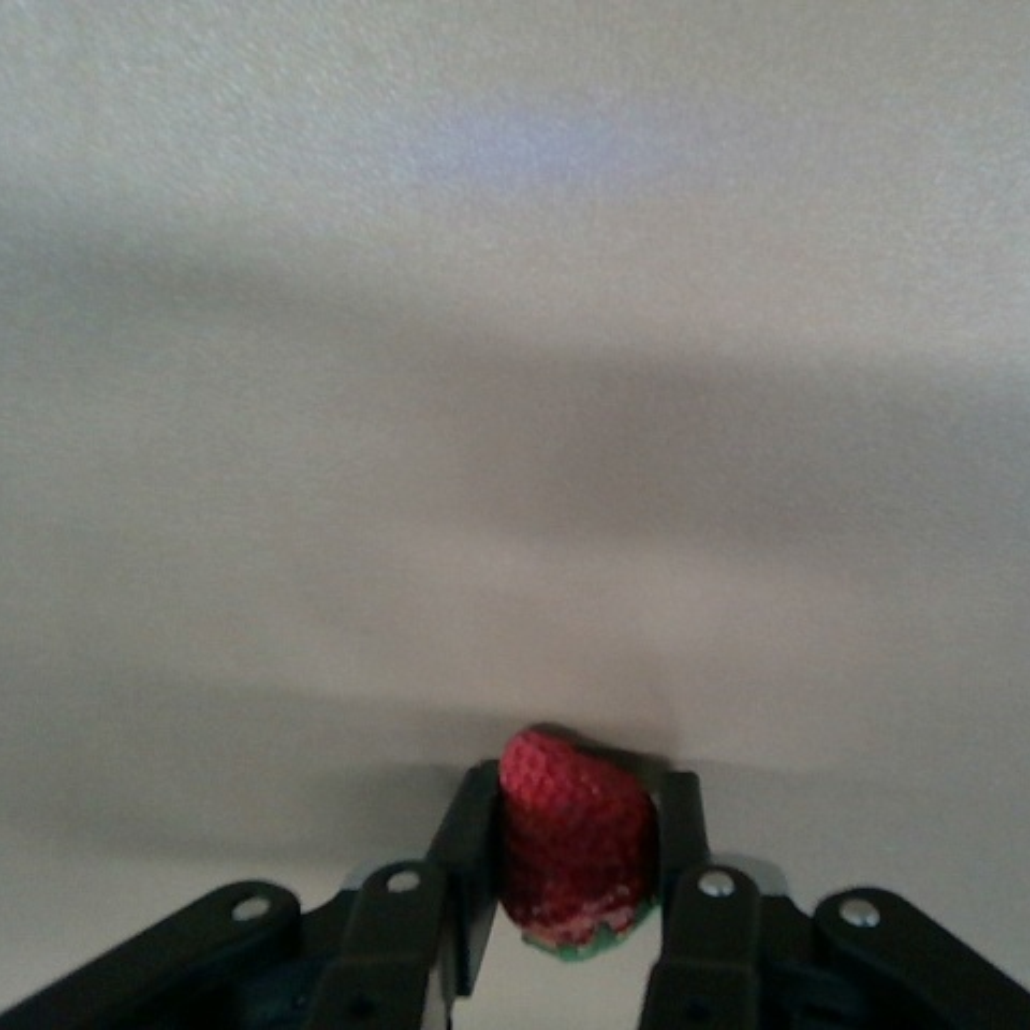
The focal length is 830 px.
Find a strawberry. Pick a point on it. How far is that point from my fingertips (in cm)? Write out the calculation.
Where the fingertips would meet: at (585, 820), depth ~ 16.4 cm
Strawberry: at (580, 827), depth ~ 14.0 cm
Forward = object depth - fingertip depth = 14.0 - 16.4 = -2.4 cm
Right of the fingertips ~ 0.1 cm
Down from the fingertips ~ -0.8 cm
Straight-line distance = sqrt(forward**2 + right**2 + down**2) = sqrt((-2.4)**2 + 0.1**2 + (-0.8)**2) = 2.5 cm
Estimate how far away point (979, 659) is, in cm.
15.6
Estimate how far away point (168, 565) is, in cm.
14.2
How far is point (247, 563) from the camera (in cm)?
14.3
